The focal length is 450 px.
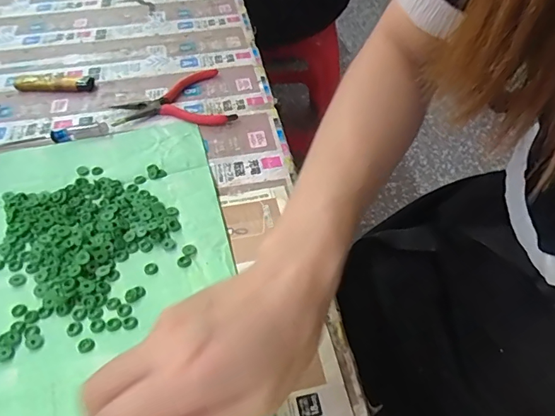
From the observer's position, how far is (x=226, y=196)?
36.8 cm

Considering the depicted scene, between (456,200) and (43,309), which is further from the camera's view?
(456,200)

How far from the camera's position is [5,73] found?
495 millimetres

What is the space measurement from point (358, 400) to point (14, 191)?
12.27 inches

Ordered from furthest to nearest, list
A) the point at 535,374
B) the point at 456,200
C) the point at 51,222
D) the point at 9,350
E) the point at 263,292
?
1. the point at 456,200
2. the point at 51,222
3. the point at 535,374
4. the point at 9,350
5. the point at 263,292

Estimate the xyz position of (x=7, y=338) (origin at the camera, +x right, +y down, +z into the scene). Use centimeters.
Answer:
(-16.9, 8.2, 28.2)

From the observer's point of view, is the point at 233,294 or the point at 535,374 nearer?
the point at 233,294

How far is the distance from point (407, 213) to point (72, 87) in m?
0.37

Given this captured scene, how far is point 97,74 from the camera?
495mm

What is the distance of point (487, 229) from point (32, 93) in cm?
45.2

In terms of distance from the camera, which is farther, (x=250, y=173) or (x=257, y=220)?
(x=250, y=173)

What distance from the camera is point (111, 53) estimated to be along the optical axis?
0.53 meters

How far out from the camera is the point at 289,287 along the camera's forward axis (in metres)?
0.21

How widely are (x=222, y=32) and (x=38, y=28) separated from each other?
0.23 metres

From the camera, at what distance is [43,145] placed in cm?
41.1

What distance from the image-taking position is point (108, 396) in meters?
0.18

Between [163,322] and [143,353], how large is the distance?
1.5 cm

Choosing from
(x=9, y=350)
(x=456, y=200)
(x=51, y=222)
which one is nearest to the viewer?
(x=9, y=350)

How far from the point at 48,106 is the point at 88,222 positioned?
185mm

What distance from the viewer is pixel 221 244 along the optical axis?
331 mm

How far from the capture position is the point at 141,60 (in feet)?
1.69

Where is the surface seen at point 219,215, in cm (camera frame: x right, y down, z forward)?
(-4.5, 0.6, 34.9)

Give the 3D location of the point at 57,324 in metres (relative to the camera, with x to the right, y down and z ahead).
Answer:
(-0.142, 0.075, 0.291)
